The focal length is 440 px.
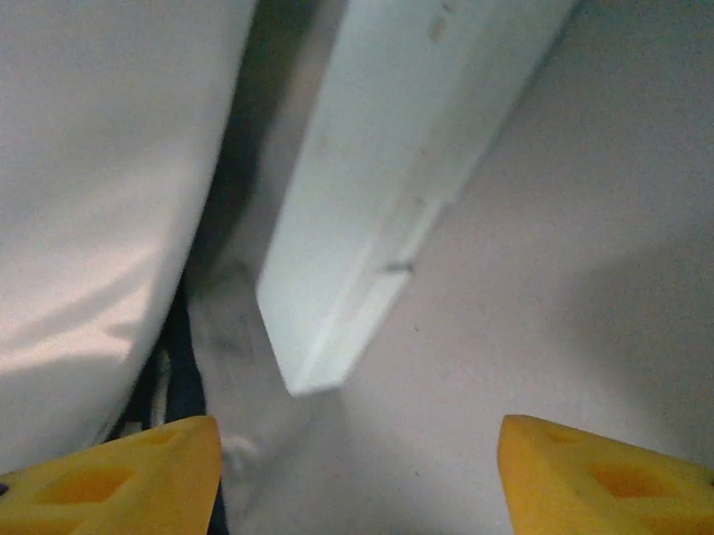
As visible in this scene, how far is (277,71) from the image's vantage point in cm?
20.4

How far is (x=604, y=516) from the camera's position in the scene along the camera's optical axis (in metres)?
0.057

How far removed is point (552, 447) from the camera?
0.075 m

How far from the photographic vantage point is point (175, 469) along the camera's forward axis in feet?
0.234

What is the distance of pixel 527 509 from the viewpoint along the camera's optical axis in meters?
0.080

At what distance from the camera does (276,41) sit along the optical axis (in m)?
0.201

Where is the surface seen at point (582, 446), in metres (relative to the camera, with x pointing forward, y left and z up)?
(0.075, -0.039, -0.030)

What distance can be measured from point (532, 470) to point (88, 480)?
0.245 feet

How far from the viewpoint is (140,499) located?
6.1cm

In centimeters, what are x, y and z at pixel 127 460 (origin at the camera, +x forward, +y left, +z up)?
(7.0, 3.7, -3.1)

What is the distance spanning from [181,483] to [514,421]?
62 millimetres

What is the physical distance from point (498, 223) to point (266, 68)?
14.7 centimetres

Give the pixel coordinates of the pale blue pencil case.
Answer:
[368, 190]

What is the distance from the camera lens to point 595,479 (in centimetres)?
6.5
